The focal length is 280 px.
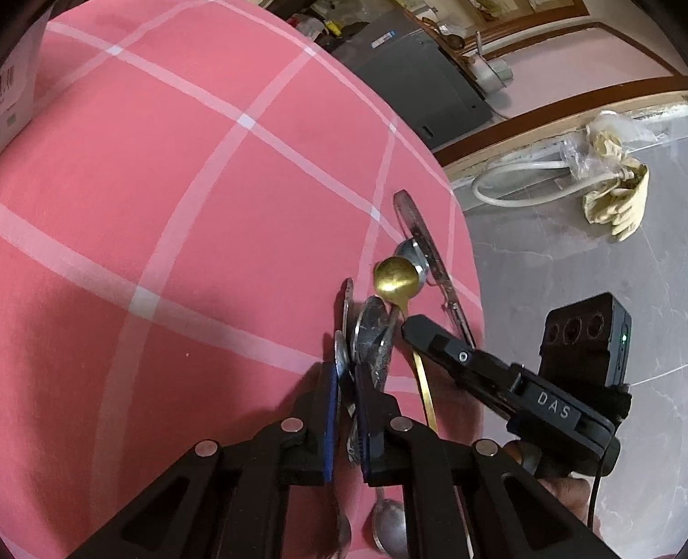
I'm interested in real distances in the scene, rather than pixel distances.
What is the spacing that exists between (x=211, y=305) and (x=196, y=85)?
0.115m

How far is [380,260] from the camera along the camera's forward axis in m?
0.170

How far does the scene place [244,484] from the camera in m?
0.049

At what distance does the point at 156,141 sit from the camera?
0.086 meters

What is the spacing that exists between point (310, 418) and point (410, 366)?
0.300 feet

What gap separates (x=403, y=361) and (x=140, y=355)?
13.3cm

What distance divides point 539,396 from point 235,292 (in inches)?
5.51

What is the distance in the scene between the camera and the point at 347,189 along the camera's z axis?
0.535 ft

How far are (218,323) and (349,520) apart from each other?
0.351 ft

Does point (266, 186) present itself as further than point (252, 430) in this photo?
Yes

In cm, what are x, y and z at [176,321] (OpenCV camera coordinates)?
(-5.6, 1.3, 8.0)

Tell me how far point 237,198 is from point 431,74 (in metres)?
0.972

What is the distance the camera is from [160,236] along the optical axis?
83 mm

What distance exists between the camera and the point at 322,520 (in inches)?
3.40

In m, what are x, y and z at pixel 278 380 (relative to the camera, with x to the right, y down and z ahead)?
(-0.025, 0.039, 0.101)

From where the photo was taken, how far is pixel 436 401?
0.164 m

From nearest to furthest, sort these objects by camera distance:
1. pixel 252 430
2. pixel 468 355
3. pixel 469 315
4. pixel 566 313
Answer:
pixel 252 430 < pixel 468 355 < pixel 566 313 < pixel 469 315

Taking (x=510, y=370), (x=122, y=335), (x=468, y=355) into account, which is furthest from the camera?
(x=468, y=355)

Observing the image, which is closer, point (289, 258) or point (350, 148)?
point (289, 258)

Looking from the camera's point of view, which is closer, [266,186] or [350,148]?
[266,186]

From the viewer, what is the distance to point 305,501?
86 mm

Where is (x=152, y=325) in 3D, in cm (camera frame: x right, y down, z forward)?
(-6.2, 1.4, 7.3)

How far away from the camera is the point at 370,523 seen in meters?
0.102
